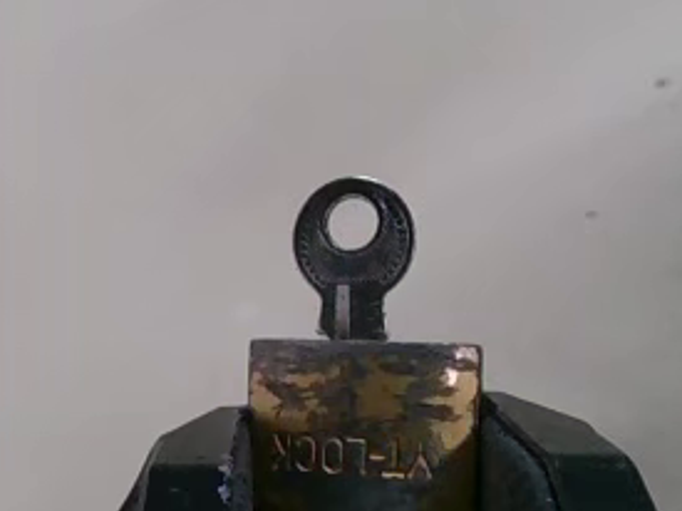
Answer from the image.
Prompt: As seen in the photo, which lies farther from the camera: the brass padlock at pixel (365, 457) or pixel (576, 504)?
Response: the brass padlock at pixel (365, 457)

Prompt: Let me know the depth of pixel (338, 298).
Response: 10.7 cm

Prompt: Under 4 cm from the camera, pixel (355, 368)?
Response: no

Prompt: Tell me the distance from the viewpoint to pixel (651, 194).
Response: 27.0 cm

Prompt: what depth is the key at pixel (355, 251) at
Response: 10.8 cm

